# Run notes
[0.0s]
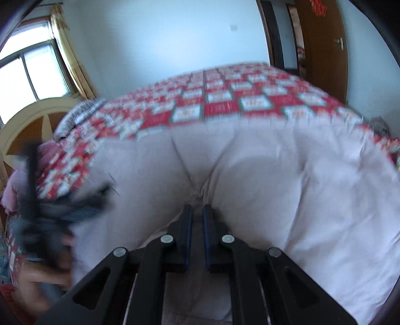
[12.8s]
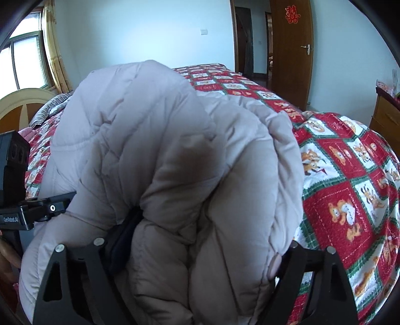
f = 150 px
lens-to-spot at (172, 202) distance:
0.099 meters
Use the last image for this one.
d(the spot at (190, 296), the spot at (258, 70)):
4.557 meters
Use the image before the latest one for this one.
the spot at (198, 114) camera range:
0.389 meters
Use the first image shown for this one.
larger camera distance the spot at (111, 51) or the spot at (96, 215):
the spot at (111, 51)
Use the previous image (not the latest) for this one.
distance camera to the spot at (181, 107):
0.458 meters
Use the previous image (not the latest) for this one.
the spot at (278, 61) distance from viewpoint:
2.549 meters
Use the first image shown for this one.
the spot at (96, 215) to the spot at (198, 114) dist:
0.340 meters
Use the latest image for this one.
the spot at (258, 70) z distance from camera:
3.233 meters
